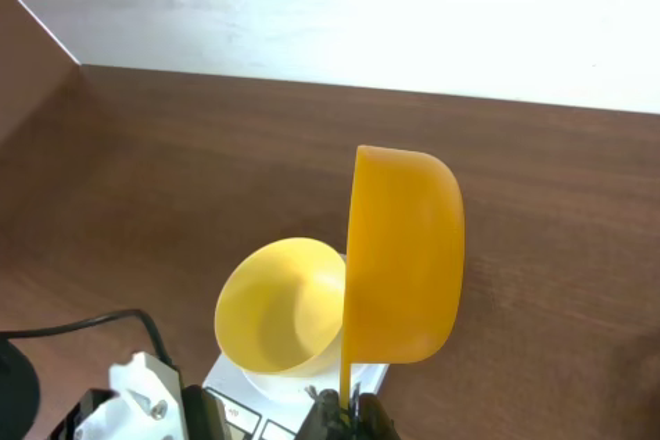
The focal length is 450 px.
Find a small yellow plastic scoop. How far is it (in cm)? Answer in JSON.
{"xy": [405, 251], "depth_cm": 10.1}
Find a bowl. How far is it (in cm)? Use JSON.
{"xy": [279, 306], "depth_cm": 41.1}
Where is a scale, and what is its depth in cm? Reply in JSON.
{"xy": [266, 401], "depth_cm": 38.5}
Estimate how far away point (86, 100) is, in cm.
84.1
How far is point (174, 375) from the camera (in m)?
0.23
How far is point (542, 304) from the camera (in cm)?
38.5
